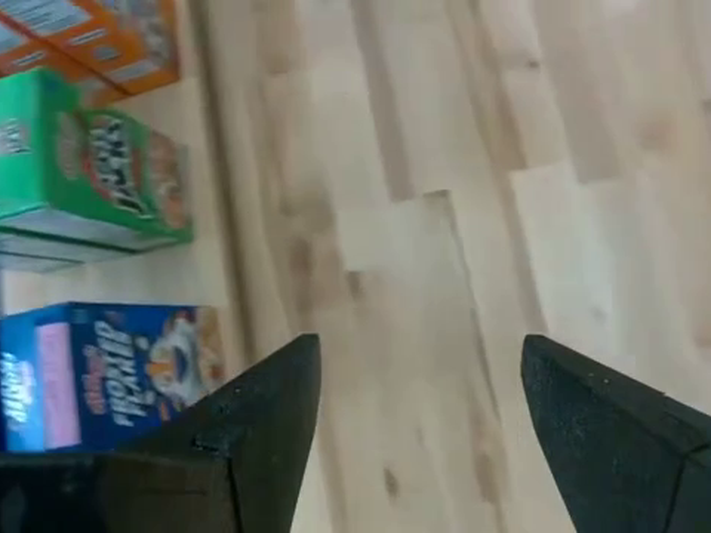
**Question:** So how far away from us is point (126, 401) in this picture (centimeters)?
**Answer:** 24.3 centimeters

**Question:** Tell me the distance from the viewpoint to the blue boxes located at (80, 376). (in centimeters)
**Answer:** 22.2 centimeters

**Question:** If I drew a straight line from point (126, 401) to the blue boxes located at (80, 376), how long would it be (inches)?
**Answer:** 1.2 inches

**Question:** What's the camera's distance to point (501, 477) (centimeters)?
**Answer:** 31.7 centimeters

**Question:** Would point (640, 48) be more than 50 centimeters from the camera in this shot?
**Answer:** no

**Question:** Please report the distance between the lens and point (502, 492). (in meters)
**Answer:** 0.316 meters

